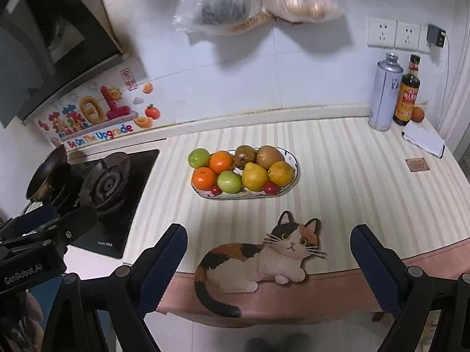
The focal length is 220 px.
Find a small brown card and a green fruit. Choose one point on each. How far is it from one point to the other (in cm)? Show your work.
Small brown card: pixel (417, 164), depth ≈ 51.0 cm
Green fruit: pixel (199, 158), depth ≈ 53.6 cm
Offset in the image plane ≈ 60.7 cm
Depth offset = 53.6 - 51.0 = 2.6 cm
Total distance = √(offset in the image plane² + depth offset²) = √(60.7² + 2.6²) = 60.8 cm
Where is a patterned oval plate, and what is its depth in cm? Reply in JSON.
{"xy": [243, 194], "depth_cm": 51.5}
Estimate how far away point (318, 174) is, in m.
0.540
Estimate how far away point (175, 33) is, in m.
0.459
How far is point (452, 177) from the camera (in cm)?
45.9
